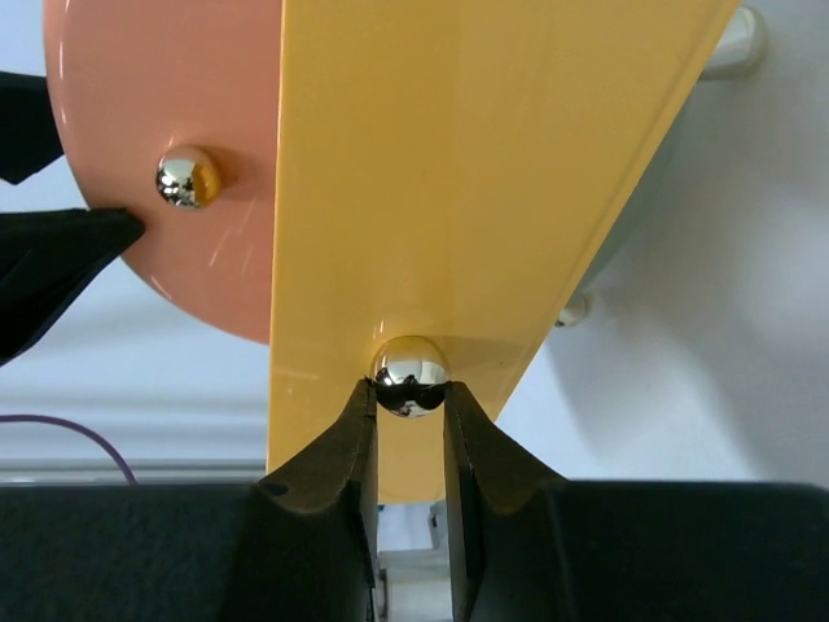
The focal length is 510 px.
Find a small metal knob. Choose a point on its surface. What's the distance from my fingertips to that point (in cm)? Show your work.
Where the fingertips would meet: pixel (414, 391), depth: about 14.9 cm
Small metal knob: pixel (188, 182), depth: about 17.9 cm
Ahead = object depth - fingertip depth = 17.9 - 14.9 = 3.0 cm
Right of the fingertips: about -8.0 cm
Down from the fingertips: about -6.9 cm
Straight-line distance = sqrt(ahead^2 + right^2 + down^2) = sqrt(3.0^2 + (-8.0)^2 + (-6.9)^2) = 11.0 cm
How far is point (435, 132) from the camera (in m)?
0.102
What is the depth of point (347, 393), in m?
0.159
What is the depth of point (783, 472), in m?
0.177
